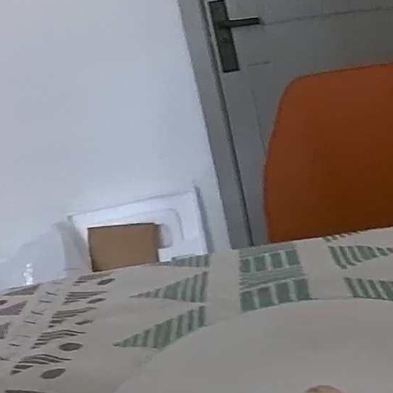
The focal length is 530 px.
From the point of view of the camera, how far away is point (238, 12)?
1593 mm

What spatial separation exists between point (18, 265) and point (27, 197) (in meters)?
0.25

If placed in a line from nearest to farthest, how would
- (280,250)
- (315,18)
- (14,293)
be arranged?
(280,250)
(14,293)
(315,18)

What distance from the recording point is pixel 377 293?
0.38m

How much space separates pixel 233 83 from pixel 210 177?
31.3 cm

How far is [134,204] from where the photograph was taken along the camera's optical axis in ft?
5.81

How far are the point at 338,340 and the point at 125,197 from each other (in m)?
1.53

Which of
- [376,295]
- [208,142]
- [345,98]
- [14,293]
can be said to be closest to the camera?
[376,295]

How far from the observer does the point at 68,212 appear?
182.4cm

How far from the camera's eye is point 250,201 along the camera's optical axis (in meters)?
1.73

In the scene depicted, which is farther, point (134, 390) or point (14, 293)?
point (14, 293)

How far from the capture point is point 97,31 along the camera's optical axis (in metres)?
1.66

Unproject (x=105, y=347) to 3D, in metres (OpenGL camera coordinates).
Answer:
(-0.069, -0.112, -0.388)

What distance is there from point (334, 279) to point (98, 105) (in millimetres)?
1420

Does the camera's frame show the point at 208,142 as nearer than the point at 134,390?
No

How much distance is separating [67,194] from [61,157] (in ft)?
0.43

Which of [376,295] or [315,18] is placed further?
[315,18]

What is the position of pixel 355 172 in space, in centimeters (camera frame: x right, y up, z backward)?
(22.0, 3.8, -72.5)

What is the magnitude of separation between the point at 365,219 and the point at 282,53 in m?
1.01

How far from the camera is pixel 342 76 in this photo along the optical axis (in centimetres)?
76.9

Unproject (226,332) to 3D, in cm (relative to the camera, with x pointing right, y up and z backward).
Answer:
(1.8, -8.1, -31.2)

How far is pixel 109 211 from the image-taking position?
178.8cm

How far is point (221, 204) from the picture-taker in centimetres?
174.3
